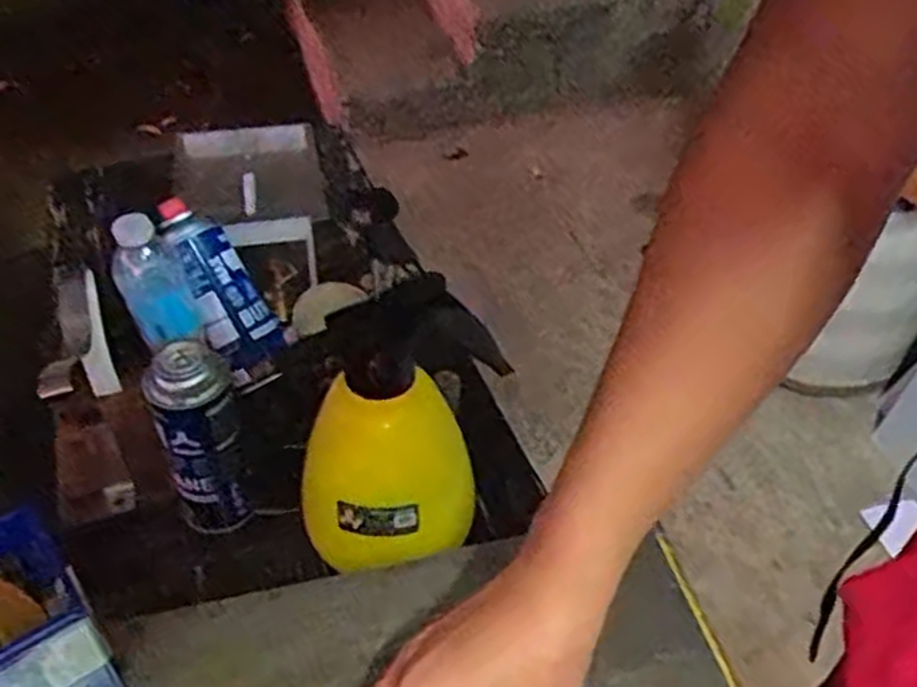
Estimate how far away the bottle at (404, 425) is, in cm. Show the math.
Edge pixels: (432, 273), (381, 567)
Real span: about 22.7 cm
Apparent span = sqrt((432 - 381)^2 + (567 - 273)^2) = 298 px
Focal length: about 900 px
Distance = focal length * real span / apparent span = 900 * 22.7 / 298 = 68.6 cm
